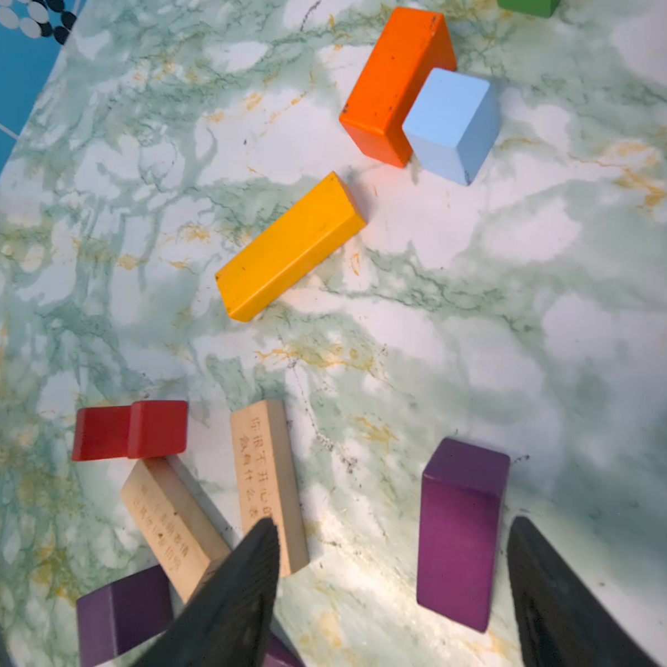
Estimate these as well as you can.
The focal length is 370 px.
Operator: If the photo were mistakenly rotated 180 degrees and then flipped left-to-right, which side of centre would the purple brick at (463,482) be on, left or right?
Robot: right
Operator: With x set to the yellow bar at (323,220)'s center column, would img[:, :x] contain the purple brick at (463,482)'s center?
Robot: no
